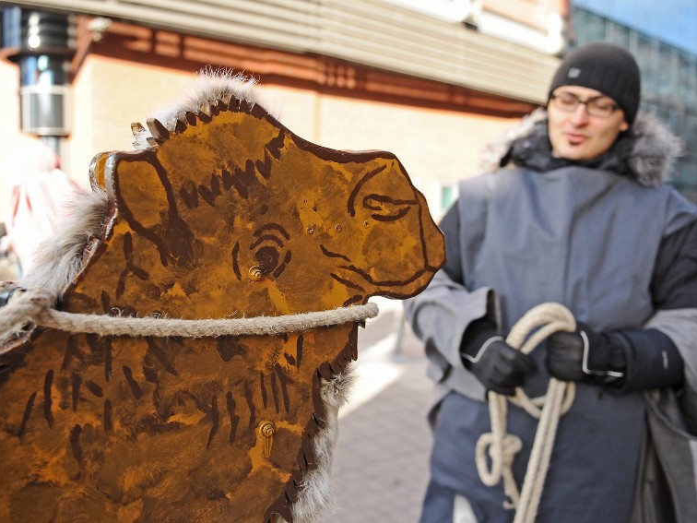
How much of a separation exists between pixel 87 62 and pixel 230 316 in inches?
251

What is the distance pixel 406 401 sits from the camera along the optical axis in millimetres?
4759

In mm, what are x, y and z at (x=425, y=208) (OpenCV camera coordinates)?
(114, -78, 863)

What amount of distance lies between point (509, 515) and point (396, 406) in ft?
10.1

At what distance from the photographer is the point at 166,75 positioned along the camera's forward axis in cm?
666

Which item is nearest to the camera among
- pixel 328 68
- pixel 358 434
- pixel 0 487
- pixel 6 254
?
pixel 0 487

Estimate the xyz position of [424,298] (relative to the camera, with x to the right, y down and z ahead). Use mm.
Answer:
(222, 108, 1701)

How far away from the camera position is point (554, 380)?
155 centimetres

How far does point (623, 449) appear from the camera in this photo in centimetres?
160

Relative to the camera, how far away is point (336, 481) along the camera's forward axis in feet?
11.3

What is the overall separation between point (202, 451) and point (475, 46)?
9697 mm

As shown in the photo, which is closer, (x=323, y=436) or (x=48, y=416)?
(x=48, y=416)

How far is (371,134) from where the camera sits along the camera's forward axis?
8610 mm

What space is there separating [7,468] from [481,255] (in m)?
1.38

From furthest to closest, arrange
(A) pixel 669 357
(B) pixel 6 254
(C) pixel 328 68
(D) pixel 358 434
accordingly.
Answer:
(C) pixel 328 68
(D) pixel 358 434
(B) pixel 6 254
(A) pixel 669 357

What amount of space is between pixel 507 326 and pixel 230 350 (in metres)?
1.14

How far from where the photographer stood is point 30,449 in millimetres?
636

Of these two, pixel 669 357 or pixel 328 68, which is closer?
pixel 669 357

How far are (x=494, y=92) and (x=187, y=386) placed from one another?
1006 centimetres

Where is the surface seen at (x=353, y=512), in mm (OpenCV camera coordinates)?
(27, 1337, 3106)

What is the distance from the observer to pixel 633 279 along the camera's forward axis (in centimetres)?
164

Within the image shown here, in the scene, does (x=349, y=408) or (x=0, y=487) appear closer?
(x=0, y=487)

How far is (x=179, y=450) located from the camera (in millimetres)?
720
